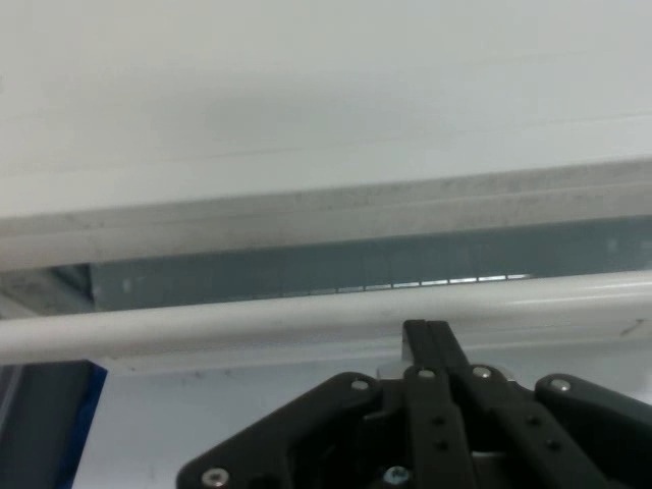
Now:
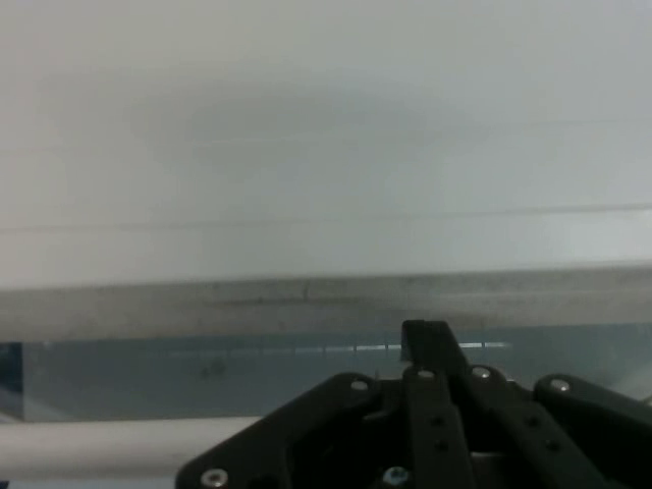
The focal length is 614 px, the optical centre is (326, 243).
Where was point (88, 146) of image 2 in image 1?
[184, 95]
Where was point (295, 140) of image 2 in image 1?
[348, 81]
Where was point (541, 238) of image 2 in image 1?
[547, 144]
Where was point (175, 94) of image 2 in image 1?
[249, 51]
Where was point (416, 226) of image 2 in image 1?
[448, 141]
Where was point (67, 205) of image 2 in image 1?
[175, 141]
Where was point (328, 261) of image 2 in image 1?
[380, 171]
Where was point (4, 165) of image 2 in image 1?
[121, 114]
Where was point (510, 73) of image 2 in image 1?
[519, 18]
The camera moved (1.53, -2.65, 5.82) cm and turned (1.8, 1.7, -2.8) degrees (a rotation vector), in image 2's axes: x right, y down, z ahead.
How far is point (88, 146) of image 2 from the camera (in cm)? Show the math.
Same point in image 1: (184, 95)
Lens distortion: small
Corrected for the turn = (184, 95) rotated by (-1.8, -1.7, 2.8) degrees = (173, 107)
Shift in x = 173 - 88 = 85 px
Pixels from centre = 173 - 326 = -153 px
Depth = (focal length × move right - pixels from centre × move ahead) / shift = (614 × 1.53 - (-153) × 5.82) / 85 = (939.42 - (-890.46)) / 85 = 1829.88 / 85 = 21.5 cm
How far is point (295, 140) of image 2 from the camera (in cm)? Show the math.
Same point in image 1: (348, 81)
Lens distortion: small
Corrected for the turn = (348, 81) rotated by (-1.8, -1.7, 2.8) degrees = (337, 102)
Shift in x = 337 - 295 = 42 px
Pixels from centre = 337 - 326 = 11 px
Depth = (focal length × move right - pixels from centre × move ahead) / shift = (614 × 1.53 - 11 × 5.82) / 42 = (939.42 - 64.02) / 42 = 875.4 / 42 = 20.8 cm
